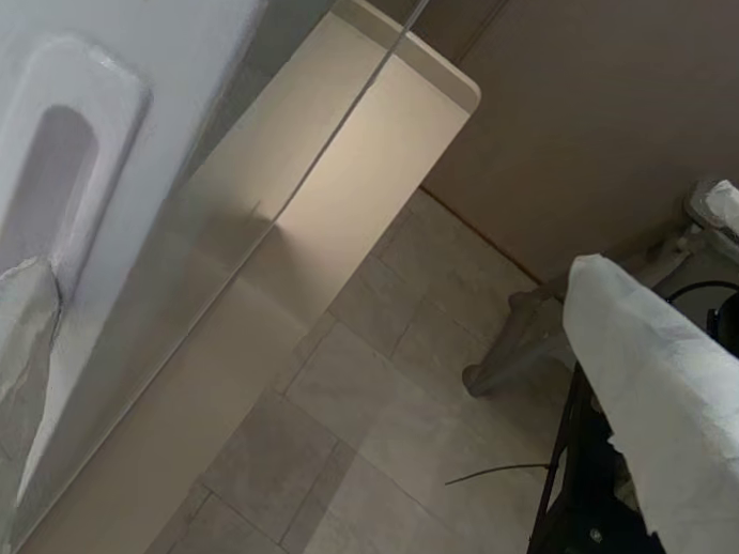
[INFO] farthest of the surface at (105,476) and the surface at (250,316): The surface at (250,316)
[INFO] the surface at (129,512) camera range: 0.368 m
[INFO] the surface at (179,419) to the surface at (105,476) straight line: 0.063 m
